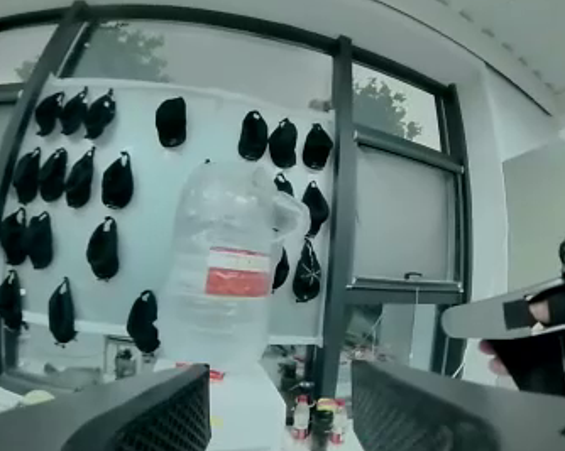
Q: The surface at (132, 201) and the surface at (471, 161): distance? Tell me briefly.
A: That's roughly 2.0 m.
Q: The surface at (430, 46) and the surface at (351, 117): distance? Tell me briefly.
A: That's roughly 0.8 m.
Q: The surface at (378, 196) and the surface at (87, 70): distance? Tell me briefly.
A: That's roughly 1.8 m.
